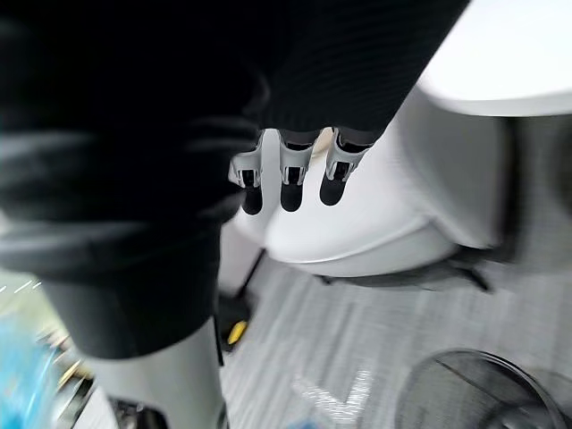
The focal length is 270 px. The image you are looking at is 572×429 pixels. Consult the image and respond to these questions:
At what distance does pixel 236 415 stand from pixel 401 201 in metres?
1.187

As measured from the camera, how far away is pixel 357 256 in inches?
27.98

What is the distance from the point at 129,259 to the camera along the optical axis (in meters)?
0.049

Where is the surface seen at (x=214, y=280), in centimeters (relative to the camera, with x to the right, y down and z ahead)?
(-1.5, 1.3, 6.7)

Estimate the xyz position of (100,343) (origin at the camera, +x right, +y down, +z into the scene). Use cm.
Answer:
(-3.6, 2.4, 5.5)

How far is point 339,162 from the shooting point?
137mm

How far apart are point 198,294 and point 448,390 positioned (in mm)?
762

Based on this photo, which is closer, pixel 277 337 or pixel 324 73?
pixel 324 73

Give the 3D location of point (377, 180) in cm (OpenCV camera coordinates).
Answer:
(18.6, -8.6, 50.0)

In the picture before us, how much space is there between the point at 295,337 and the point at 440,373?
2.008 ft

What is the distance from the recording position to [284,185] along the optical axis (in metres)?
0.165

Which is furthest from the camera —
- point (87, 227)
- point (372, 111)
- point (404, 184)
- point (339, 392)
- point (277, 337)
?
point (277, 337)

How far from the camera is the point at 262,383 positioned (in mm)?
1157

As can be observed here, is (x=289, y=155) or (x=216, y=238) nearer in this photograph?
(x=216, y=238)

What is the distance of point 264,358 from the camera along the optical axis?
124.4 centimetres

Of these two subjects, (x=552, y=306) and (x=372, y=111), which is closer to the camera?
(x=372, y=111)

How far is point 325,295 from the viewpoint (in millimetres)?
1131

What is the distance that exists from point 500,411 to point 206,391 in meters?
0.694

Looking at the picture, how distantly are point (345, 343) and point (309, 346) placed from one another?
0.175 meters

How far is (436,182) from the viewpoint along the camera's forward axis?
53.3cm

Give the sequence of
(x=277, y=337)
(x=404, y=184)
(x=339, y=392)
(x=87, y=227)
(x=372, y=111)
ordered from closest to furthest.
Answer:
(x=87, y=227) < (x=372, y=111) < (x=404, y=184) < (x=339, y=392) < (x=277, y=337)

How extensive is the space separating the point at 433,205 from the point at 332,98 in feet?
1.769

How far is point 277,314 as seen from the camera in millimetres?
1353
